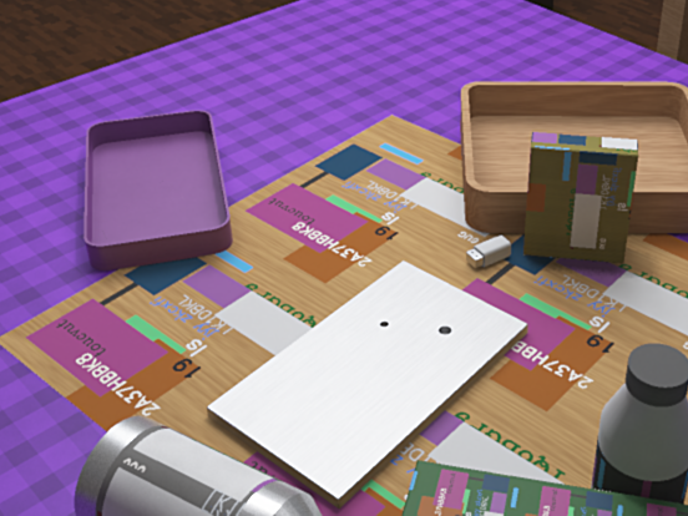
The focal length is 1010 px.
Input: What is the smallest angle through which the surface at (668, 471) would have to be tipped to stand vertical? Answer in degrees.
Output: 0°
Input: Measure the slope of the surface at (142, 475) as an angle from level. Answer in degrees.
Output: 23°
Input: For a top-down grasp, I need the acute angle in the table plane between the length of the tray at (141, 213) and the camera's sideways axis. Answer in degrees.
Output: 79°
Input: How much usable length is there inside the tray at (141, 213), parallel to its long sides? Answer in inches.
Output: 7.3 inches
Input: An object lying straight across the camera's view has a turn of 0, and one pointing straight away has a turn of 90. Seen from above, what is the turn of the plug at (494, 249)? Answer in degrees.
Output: 30°
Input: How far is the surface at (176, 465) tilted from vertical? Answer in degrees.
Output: 89°
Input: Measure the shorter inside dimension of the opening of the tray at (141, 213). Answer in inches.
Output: 4.1 inches
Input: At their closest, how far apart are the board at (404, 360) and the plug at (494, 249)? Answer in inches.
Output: 1.2 inches
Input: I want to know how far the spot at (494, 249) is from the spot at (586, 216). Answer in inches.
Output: 2.9 inches
